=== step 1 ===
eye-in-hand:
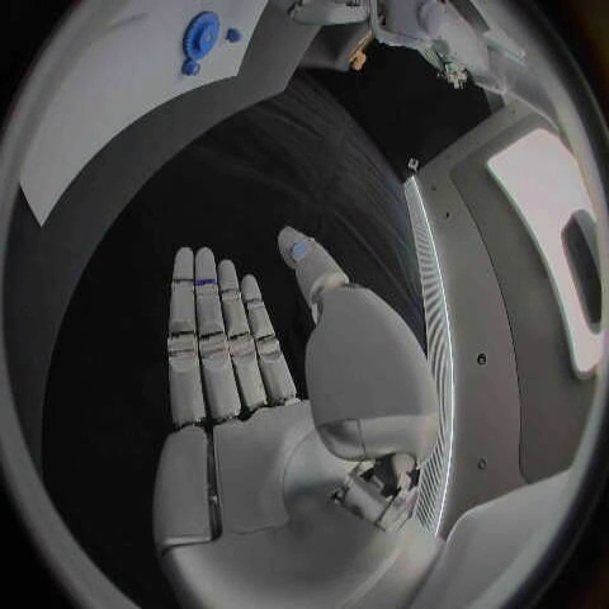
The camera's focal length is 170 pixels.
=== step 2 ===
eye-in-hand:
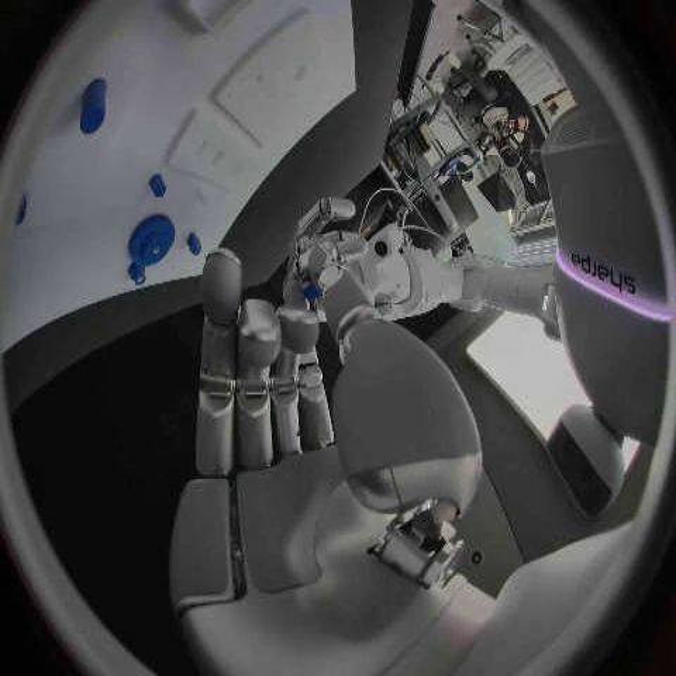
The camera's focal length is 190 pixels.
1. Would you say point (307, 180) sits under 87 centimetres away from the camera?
Yes.
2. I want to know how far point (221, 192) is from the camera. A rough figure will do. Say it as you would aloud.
Twenty-one centimetres.
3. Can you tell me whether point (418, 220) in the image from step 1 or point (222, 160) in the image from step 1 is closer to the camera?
Point (222, 160) in the image from step 1.
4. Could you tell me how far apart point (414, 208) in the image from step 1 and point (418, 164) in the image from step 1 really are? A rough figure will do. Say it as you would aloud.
Sixty-nine centimetres.
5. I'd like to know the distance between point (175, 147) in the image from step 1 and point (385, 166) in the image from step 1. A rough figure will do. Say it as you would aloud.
Two hundred forty-four centimetres.
